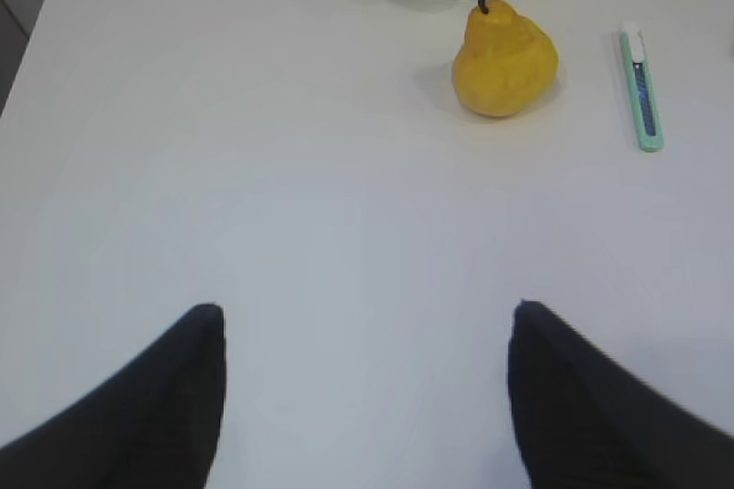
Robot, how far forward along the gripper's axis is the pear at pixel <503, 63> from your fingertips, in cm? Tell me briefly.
Roughly 31.6 cm ahead of the tips.
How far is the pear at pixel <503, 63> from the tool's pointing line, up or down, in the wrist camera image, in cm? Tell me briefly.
0.2 cm up.
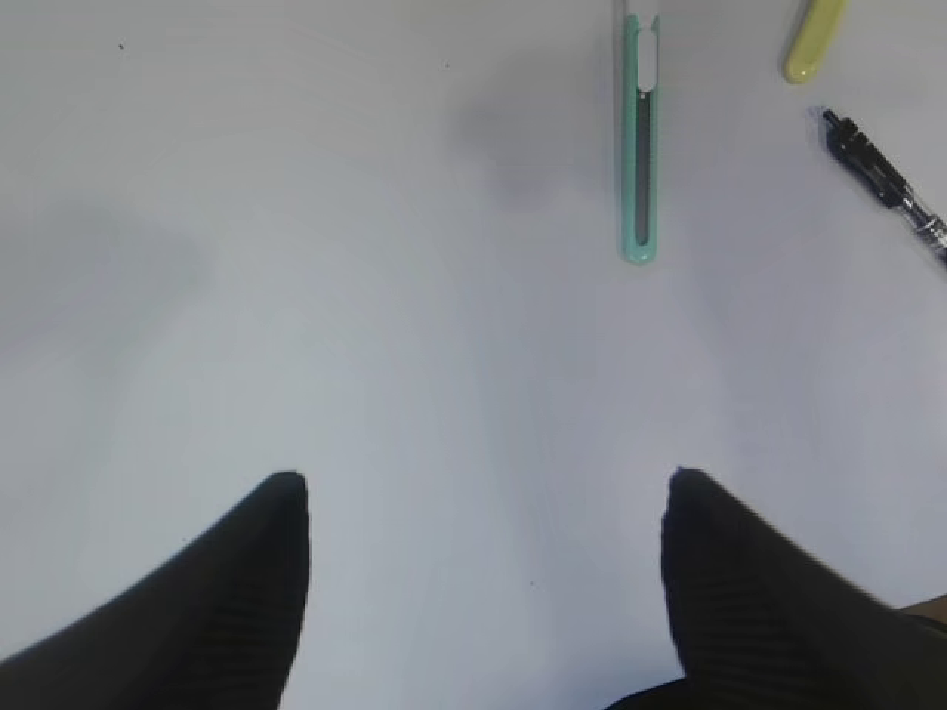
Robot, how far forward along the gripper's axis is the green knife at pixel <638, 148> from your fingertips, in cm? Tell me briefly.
Roughly 25.2 cm ahead of the tips.
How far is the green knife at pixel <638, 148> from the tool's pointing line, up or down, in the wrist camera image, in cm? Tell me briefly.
3.0 cm up.
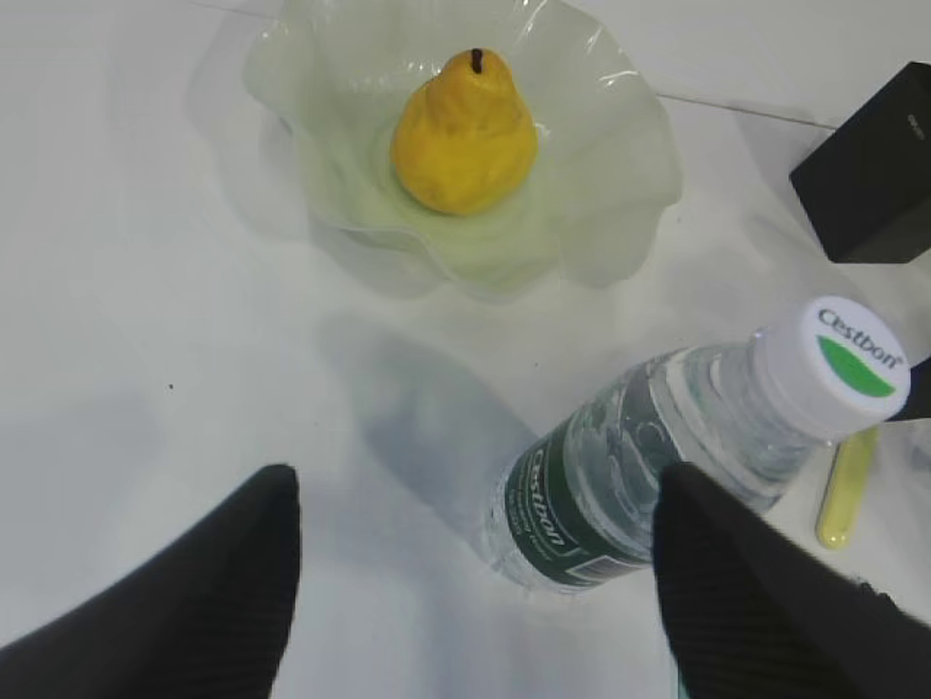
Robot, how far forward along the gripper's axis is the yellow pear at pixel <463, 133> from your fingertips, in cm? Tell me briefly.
Roughly 23.8 cm ahead of the tips.
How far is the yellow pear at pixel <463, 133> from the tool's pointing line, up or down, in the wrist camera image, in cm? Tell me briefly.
3.8 cm up.
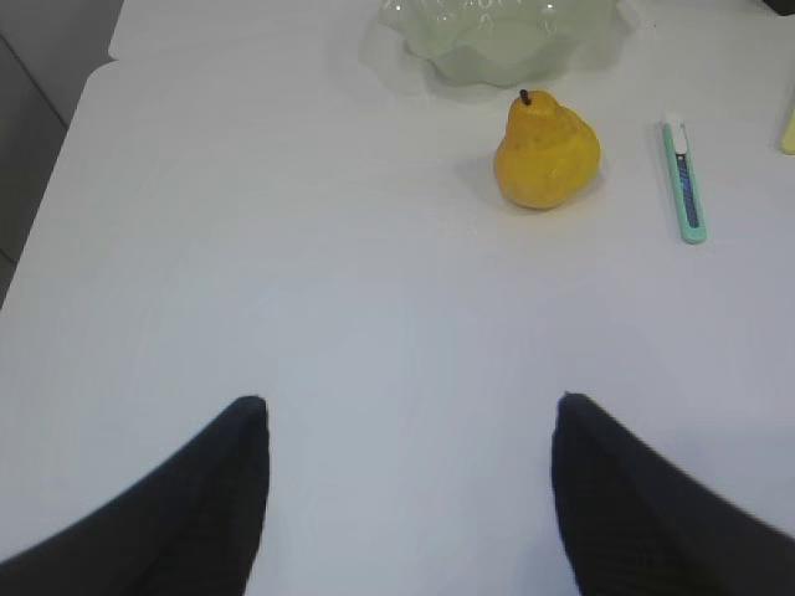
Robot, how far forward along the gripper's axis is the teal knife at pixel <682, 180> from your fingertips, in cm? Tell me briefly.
Roughly 34.6 cm ahead of the tips.
